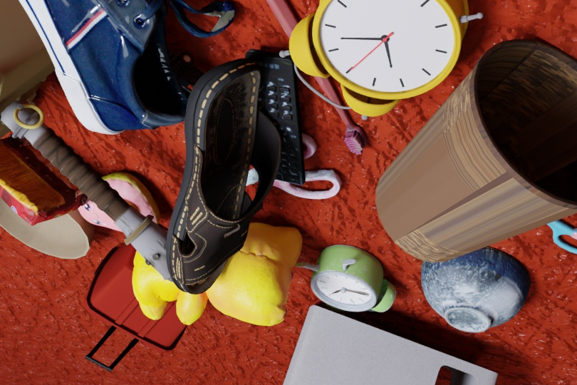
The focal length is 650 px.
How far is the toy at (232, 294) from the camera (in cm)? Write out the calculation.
Opposite edges: (132, 272), (292, 274)
Physical size: about 18.4 cm
Size in the image = sqrt((292 - 132)^2 + (274 - 272)^2) = 160 px
Distance from the camera = focal length * physical size / size in the image = 650 * 18.4 / 160 = 74.7 cm
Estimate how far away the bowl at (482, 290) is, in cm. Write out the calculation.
Opposite edges: (420, 282), (530, 282)
Physical size: about 11.8 cm
Size in the image = 530 - 420 = 110 px
Distance from the camera = focal length * physical size / size in the image = 650 * 11.8 / 110 = 69.7 cm
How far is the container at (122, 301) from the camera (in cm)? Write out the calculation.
Opposite edges: (112, 248), (111, 371)
Physical size: about 16.9 cm
Size in the image = sqrt((112 - 111)^2 + (371 - 248)^2) = 123 px
Distance from the camera = focal length * physical size / size in the image = 650 * 16.9 / 123 = 89.3 cm
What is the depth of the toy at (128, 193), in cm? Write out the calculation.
Opposite edges: (77, 209), (158, 210)
Physical size: about 10.1 cm
Size in the image = sqrt((158 - 77)^2 + (210 - 209)^2) = 81 px
Distance from the camera = focal length * physical size / size in the image = 650 * 10.1 / 81 = 81.0 cm
